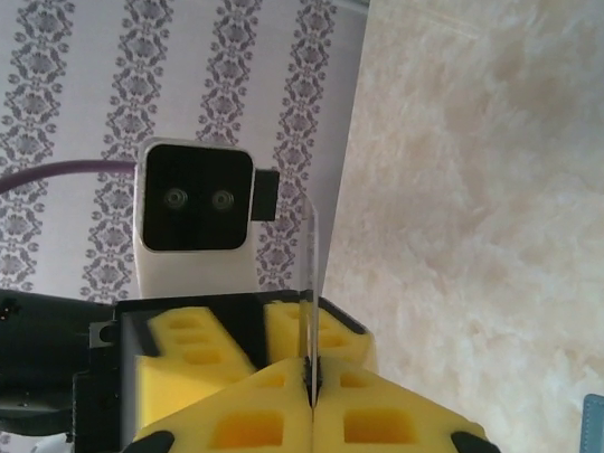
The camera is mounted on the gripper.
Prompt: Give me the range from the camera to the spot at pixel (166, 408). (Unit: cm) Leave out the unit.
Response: 11

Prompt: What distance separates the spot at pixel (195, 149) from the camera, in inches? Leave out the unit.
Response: 7

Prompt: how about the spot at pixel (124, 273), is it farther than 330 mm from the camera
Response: yes

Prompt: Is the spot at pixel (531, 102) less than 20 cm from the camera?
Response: no

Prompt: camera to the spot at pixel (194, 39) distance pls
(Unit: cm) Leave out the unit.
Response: 70

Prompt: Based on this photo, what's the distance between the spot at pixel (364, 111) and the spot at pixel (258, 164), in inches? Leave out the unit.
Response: 8

